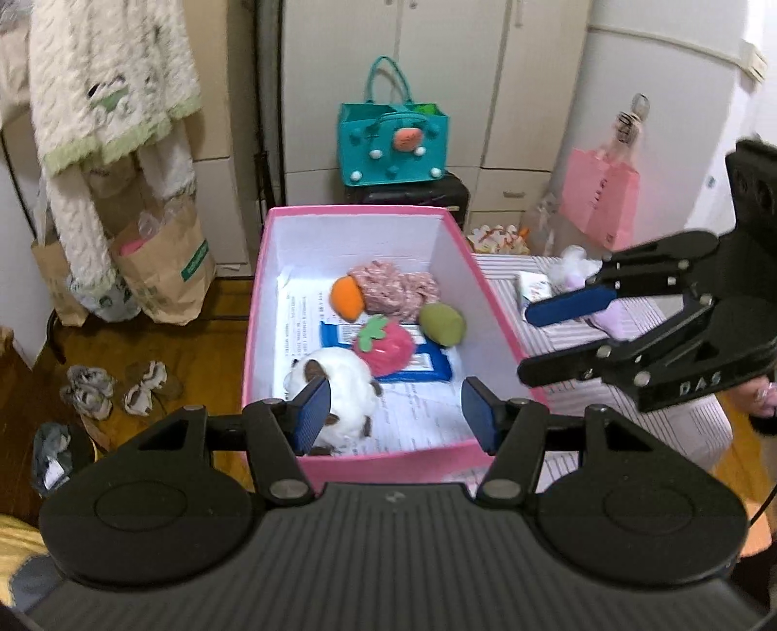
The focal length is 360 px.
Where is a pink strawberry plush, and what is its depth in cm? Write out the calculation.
Location: (384, 345)
Endpoints: (363, 326), (404, 367)
Apparent size = sqrt((404 - 363)^2 + (367 - 326)^2) = 58 px
Real size: about 5.4 cm
Depth = focal length * real size / apparent size = 360 * 5.4 / 58 = 33.5 cm
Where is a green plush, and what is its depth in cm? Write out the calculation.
Location: (442, 324)
Endpoints: (419, 310), (464, 337)
Apparent size = sqrt((464 - 419)^2 + (337 - 310)^2) = 52 px
Real size: about 5.5 cm
Depth = focal length * real size / apparent size = 360 * 5.5 / 52 = 38.1 cm
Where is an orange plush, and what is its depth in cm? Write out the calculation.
Location: (347, 299)
Endpoints: (337, 279), (356, 319)
Apparent size = sqrt((356 - 337)^2 + (319 - 279)^2) = 44 px
Real size: about 5.0 cm
Depth = focal length * real size / apparent size = 360 * 5.0 / 44 = 40.9 cm
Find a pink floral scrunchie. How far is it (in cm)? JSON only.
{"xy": [398, 287], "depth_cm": 38.9}
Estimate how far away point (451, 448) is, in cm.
20.4
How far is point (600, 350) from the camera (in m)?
0.147
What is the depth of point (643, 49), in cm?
71.7
